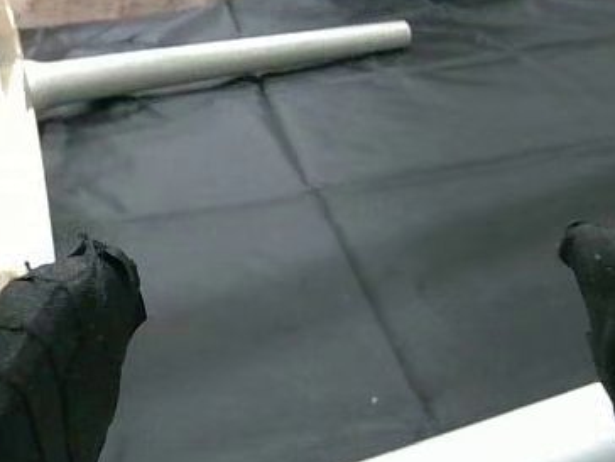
Question: Estimate how far from the lens pixel (x=418, y=459) is. Roughly is fine.
Answer: It's roughly 21 cm from the lens.

Question: Can you estimate how far pixel (x=105, y=129) is from pixel (x=125, y=73)? Roughly is fine.
Answer: My estimate is 7 cm.

Question: Which one's further back, pixel (x=379, y=422) or pixel (x=266, y=200)?
Answer: Pixel (x=266, y=200) is further.

